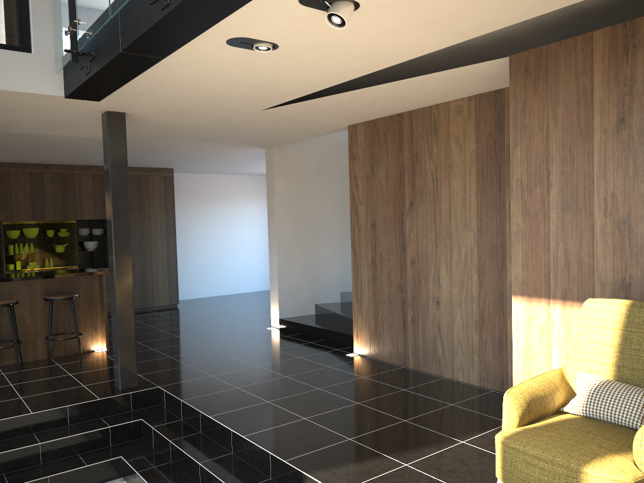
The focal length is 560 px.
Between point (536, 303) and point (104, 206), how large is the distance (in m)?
8.30

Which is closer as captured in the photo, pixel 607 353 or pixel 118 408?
pixel 607 353

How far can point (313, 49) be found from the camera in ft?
11.8

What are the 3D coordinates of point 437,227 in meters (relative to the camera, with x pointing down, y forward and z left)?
(-0.22, 5.51, -1.14)

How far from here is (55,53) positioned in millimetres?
4590

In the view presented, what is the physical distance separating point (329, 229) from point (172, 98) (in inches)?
163

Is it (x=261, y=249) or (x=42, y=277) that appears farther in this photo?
(x=261, y=249)

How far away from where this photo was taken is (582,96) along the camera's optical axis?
346cm

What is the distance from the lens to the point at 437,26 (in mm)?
3235

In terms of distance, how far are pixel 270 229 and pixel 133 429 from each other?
3934mm

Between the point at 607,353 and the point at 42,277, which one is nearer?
the point at 607,353

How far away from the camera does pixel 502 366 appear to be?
4.99m

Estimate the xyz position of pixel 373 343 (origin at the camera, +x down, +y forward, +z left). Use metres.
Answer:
(1.07, 6.35, -0.59)

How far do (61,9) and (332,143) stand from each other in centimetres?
475

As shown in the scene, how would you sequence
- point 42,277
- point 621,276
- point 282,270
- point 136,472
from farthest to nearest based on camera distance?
point 282,270, point 42,277, point 136,472, point 621,276

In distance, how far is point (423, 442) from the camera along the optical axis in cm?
395

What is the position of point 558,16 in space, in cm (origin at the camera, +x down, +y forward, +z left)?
(-168, 403, -171)

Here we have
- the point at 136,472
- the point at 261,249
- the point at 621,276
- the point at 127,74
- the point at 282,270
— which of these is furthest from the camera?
the point at 261,249

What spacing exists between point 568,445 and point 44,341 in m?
6.23

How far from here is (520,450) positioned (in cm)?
265

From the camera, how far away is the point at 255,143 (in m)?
7.71

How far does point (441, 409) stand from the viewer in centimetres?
463

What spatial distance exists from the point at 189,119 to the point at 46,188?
191 inches
